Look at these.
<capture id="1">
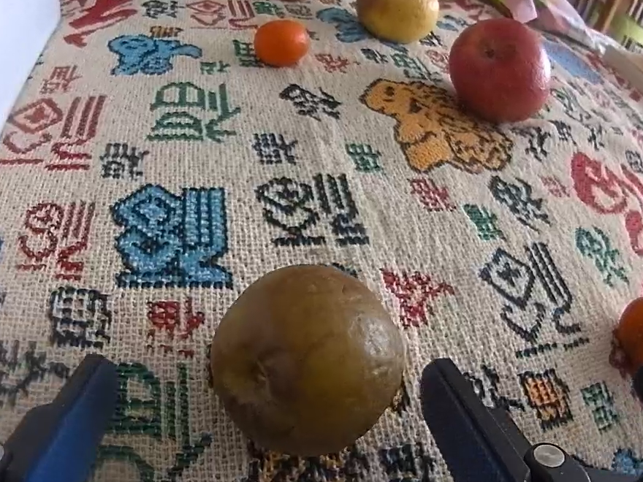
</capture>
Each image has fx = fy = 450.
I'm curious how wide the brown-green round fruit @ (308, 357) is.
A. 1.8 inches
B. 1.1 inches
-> A. 1.8 inches
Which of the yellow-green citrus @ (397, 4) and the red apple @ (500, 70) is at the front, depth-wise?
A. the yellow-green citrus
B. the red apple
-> B. the red apple
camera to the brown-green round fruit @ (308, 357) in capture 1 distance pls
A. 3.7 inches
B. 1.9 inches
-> A. 3.7 inches
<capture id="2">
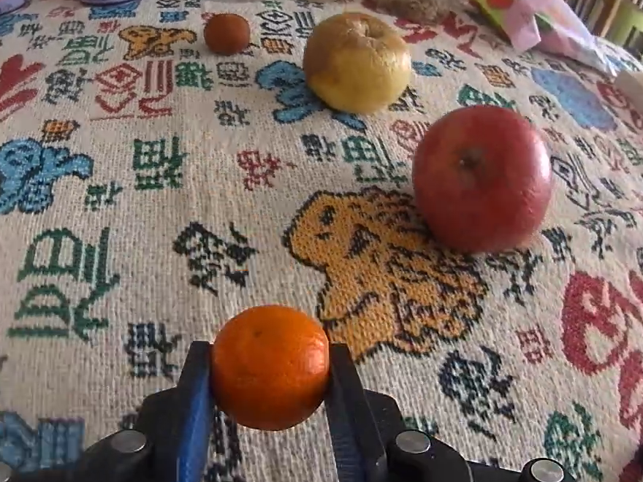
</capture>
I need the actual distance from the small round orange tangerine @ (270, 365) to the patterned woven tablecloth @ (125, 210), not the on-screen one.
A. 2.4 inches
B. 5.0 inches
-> B. 5.0 inches
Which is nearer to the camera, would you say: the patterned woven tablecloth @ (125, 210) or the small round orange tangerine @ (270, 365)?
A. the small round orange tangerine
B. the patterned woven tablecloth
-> A. the small round orange tangerine
